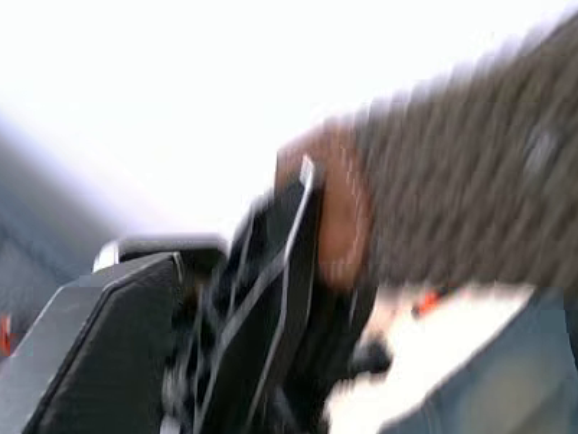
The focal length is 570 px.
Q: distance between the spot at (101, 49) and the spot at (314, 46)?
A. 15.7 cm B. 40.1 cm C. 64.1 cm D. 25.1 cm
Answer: D.
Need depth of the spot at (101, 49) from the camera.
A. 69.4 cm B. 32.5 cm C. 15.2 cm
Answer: A.
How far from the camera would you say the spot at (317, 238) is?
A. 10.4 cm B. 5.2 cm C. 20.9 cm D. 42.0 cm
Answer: A.
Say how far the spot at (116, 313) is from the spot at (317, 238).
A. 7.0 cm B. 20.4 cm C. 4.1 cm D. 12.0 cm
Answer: C.
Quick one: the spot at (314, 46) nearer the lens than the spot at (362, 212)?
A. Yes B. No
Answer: B.
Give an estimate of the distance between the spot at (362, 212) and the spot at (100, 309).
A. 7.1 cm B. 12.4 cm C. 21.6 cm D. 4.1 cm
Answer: D.
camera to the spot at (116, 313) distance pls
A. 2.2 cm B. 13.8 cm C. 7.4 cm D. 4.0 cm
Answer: C.
